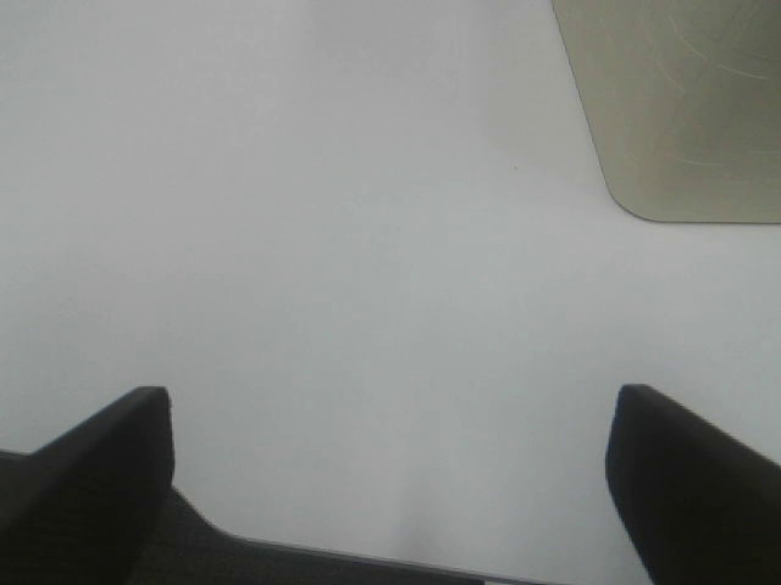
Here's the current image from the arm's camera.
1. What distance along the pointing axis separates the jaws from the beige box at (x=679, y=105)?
roughly 24.9 centimetres
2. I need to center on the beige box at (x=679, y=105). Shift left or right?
right
